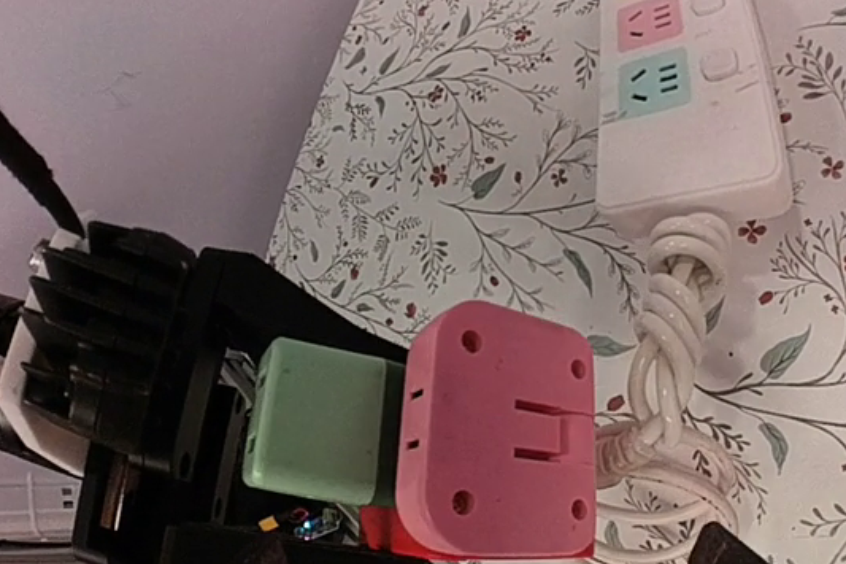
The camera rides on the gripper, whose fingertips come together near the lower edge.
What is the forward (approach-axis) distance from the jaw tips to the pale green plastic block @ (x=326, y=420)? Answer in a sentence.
It's 4.4 cm.
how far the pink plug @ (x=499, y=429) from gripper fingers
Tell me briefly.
Something like 4.0 cm.
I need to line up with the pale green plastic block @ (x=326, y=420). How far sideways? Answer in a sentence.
It's 4.1 cm to the left.
